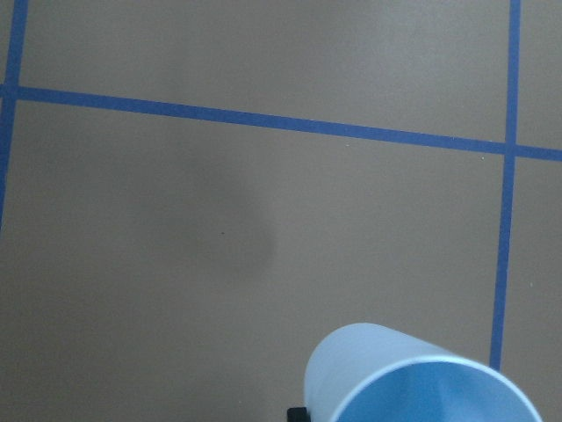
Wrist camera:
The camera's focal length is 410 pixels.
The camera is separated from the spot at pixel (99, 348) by 30.8 cm.
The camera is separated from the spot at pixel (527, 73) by 34.8 cm.
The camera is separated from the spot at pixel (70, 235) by 30.8 cm.
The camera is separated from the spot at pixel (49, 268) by 30.6 cm.
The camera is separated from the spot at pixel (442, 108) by 34.0 cm.
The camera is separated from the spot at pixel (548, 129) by 35.0 cm.
